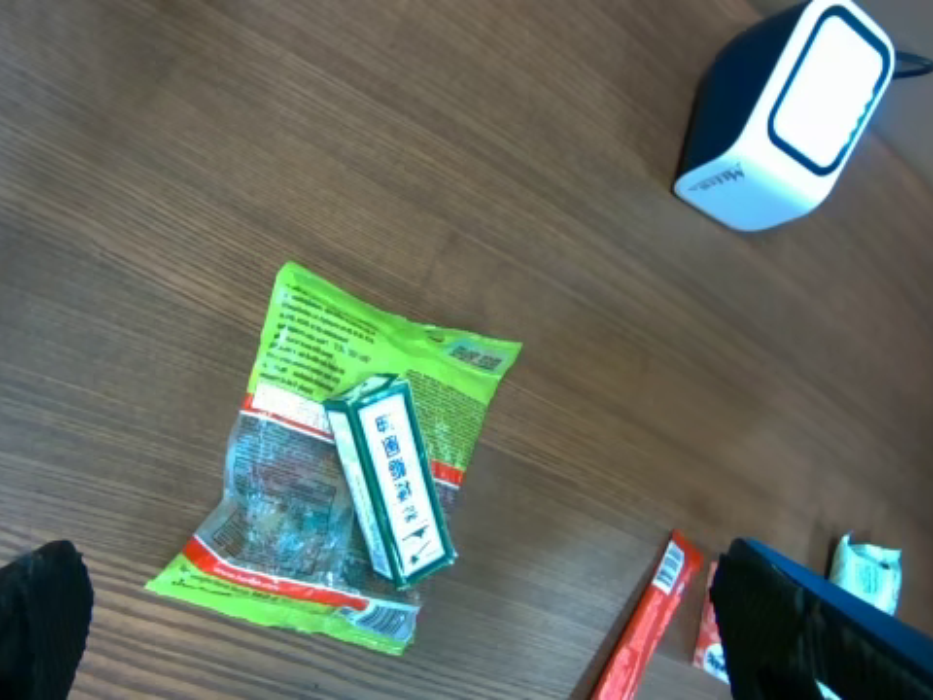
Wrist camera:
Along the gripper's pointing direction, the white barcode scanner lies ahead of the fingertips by 33.3 centimeters.
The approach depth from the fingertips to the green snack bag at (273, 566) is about 13.9 centimeters.
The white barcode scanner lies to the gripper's right.
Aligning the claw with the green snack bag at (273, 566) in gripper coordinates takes 5.8 centimeters to the left and 13.7 centimeters down.
